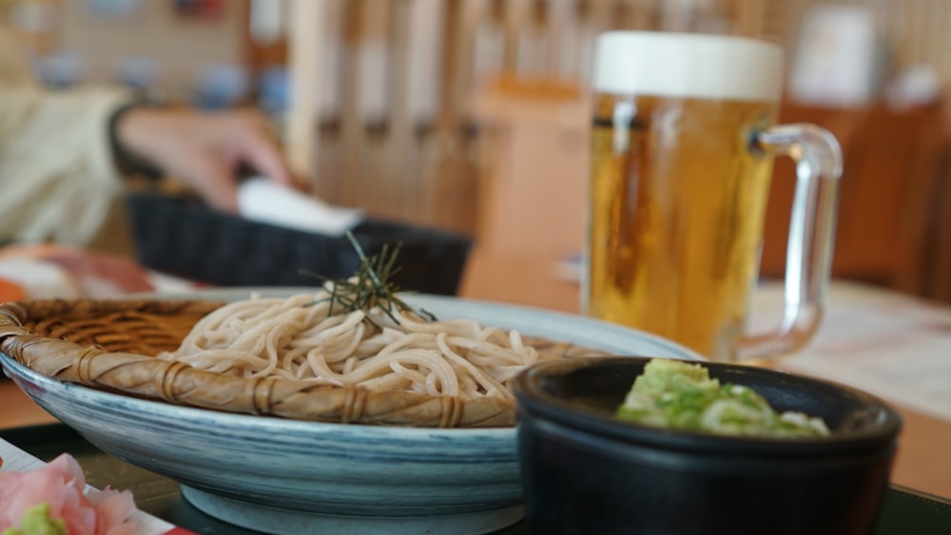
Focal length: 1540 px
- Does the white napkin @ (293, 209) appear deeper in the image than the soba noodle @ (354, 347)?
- Yes.
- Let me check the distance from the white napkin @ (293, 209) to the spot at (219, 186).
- 16.4 centimetres.
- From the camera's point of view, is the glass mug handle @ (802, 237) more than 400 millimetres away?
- Yes.
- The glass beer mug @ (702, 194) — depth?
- 70.7 centimetres.
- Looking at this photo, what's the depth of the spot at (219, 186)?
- 105.8 centimetres.
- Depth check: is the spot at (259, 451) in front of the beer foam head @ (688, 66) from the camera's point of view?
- Yes.
